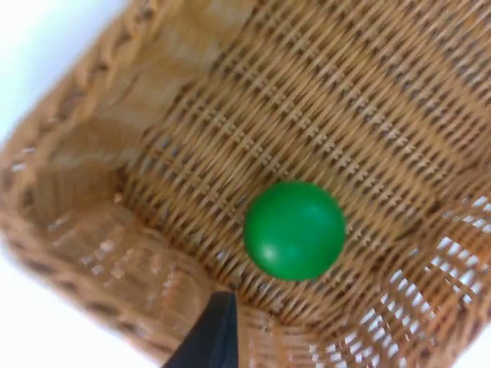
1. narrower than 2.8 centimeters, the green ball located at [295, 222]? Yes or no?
No
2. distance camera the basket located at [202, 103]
21.7 centimeters.
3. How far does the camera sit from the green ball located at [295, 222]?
Maybe 20.3 centimeters.
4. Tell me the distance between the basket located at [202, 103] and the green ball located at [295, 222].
7.0 centimeters or so.
